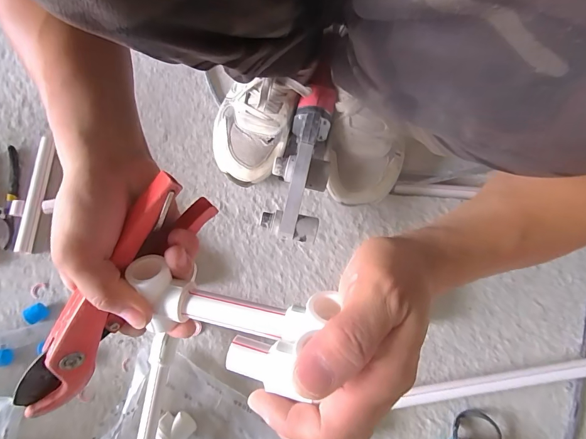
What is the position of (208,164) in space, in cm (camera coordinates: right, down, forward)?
(-13.3, -8.5, 54.3)

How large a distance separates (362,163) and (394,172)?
0.052 m

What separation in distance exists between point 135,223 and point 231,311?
8.8cm

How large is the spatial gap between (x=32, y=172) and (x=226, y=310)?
1.474ft

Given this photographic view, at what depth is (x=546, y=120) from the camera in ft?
0.435

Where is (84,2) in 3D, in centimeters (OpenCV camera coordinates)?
(-9.8, -10.2, 15.9)

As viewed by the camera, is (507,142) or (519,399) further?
(519,399)

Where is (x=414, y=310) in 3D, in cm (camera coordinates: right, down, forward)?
(6.1, 4.6, 18.4)

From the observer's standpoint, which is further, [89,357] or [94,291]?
[89,357]

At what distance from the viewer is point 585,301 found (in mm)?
520

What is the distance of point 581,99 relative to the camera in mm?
122

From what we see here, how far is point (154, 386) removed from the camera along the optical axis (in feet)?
1.336

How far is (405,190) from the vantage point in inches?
21.70

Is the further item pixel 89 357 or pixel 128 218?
pixel 89 357

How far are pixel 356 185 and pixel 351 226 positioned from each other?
0.224 feet

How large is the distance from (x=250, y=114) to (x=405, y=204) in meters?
0.264

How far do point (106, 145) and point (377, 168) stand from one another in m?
0.354

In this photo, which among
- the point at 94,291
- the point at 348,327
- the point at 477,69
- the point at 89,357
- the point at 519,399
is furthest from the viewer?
the point at 519,399

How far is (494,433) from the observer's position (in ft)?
1.539

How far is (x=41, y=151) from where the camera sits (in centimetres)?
50.9

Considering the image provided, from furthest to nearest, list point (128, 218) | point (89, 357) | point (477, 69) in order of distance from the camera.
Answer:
point (89, 357) > point (128, 218) > point (477, 69)

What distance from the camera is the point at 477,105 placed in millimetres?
152

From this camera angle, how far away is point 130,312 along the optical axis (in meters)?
0.225
